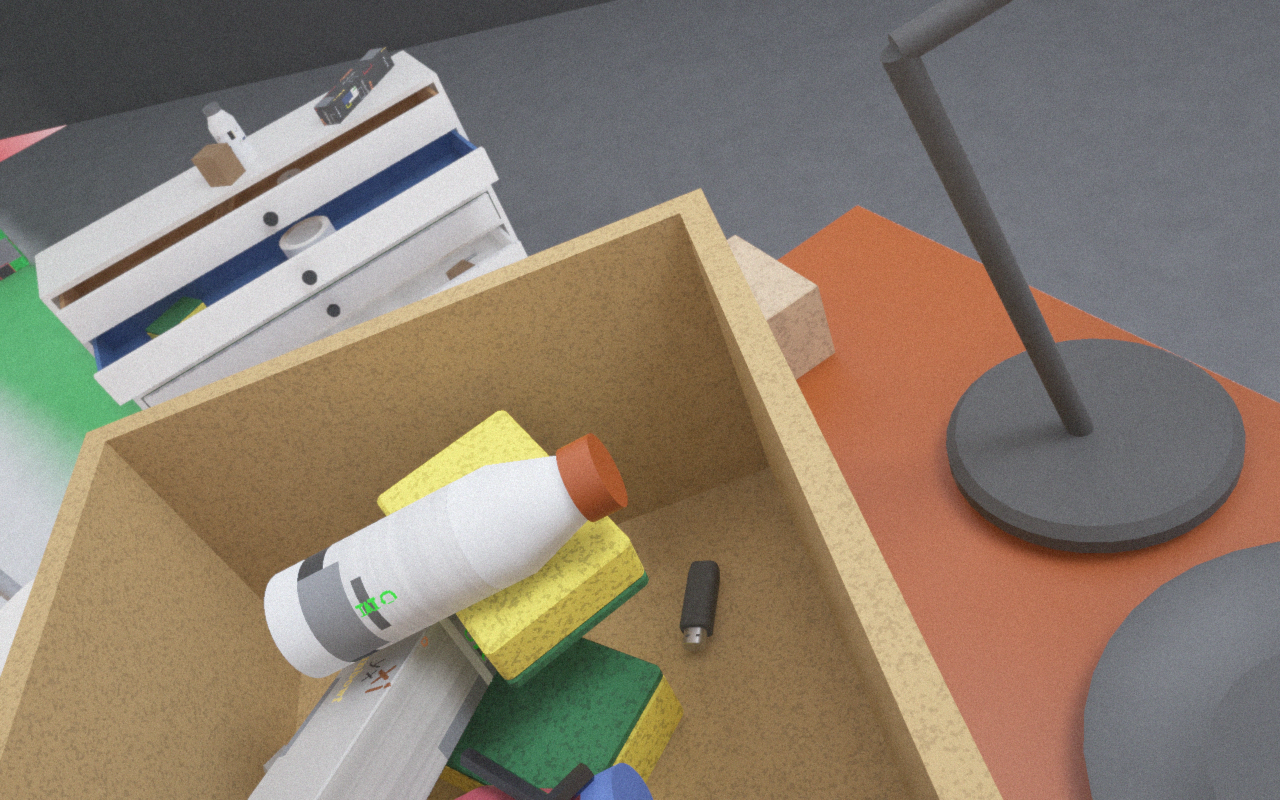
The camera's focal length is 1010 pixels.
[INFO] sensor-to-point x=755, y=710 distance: 44.3 cm
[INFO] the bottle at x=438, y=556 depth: 36.0 cm
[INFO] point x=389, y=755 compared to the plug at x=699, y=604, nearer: Point x=389, y=755
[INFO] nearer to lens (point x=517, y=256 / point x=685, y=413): Point x=685, y=413
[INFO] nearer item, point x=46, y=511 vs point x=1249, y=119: Point x=1249, y=119
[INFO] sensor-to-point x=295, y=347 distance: 206.9 cm
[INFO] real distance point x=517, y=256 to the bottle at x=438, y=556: 179.2 cm
